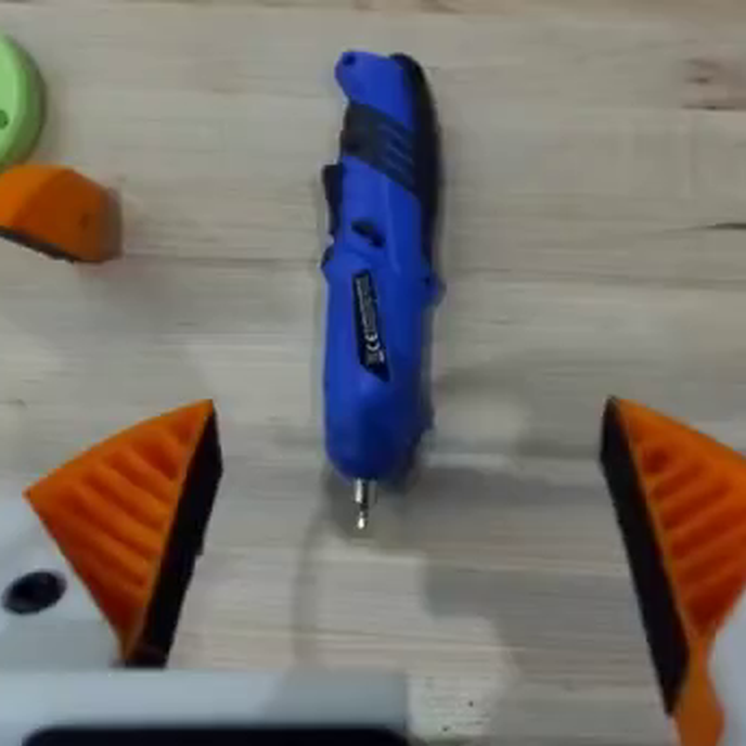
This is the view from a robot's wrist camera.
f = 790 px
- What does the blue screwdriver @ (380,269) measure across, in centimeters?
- 5.3 cm
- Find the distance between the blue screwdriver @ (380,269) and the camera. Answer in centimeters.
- 36.4 cm
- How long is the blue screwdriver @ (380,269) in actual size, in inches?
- 7.9 in
